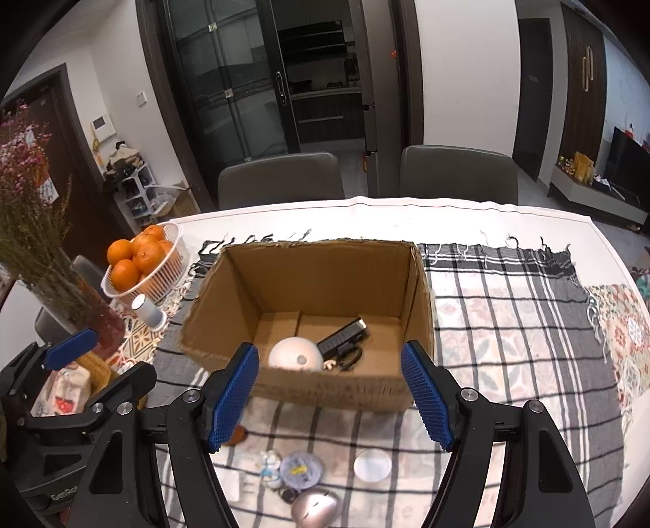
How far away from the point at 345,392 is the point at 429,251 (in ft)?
1.120

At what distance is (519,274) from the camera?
0.380 meters

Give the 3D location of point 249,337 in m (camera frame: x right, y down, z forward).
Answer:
(-0.118, 0.086, 0.353)

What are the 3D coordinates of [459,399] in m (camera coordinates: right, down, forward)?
(0.044, 0.040, 0.068)

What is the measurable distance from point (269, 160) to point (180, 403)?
0.677m

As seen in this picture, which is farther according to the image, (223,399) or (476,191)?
(476,191)

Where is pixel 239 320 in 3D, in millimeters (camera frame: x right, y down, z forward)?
(-124, 56, 328)

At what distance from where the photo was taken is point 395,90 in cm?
112.9

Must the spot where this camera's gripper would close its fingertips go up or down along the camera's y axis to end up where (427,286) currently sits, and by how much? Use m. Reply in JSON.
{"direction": "up", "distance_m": 0.030}

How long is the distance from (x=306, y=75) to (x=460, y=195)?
10.497 ft

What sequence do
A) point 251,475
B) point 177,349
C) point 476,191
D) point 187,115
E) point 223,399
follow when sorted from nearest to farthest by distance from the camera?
point 223,399 → point 251,475 → point 177,349 → point 476,191 → point 187,115

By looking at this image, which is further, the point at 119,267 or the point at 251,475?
the point at 119,267

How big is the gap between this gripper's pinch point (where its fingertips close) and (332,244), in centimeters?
16.0

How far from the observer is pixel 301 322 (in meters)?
0.376

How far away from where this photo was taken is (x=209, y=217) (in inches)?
26.57

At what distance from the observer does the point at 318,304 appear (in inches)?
14.09

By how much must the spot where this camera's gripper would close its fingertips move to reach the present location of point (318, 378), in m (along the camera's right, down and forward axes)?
(-0.009, 0.039, 0.054)

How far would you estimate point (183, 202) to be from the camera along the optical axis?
1506 millimetres

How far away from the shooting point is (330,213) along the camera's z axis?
0.580m

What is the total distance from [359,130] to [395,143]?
1739 millimetres

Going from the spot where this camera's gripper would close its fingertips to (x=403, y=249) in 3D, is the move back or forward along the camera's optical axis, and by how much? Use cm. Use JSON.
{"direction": "forward", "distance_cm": 12.8}

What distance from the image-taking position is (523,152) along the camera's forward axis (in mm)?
2121

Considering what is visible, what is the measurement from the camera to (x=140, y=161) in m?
1.288

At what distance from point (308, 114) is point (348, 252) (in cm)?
324.2

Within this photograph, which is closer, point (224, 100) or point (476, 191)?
point (476, 191)

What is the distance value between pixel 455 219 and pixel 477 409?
1.759 feet

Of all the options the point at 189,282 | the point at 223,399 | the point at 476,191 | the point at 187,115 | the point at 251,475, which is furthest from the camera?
the point at 187,115
